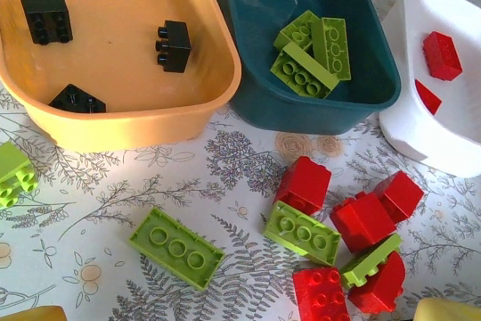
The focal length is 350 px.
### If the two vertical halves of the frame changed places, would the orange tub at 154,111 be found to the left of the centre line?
no

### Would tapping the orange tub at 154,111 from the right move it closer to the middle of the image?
no

